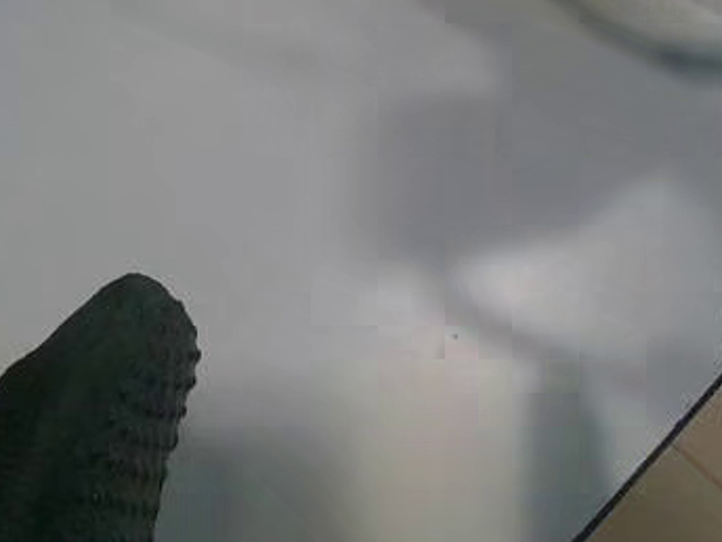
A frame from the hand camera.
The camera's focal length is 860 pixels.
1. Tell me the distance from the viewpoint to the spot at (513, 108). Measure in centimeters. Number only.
21.2
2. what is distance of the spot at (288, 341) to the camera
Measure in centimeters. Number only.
15.9
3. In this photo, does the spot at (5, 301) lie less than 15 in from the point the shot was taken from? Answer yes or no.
yes
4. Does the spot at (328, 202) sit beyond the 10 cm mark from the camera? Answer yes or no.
yes
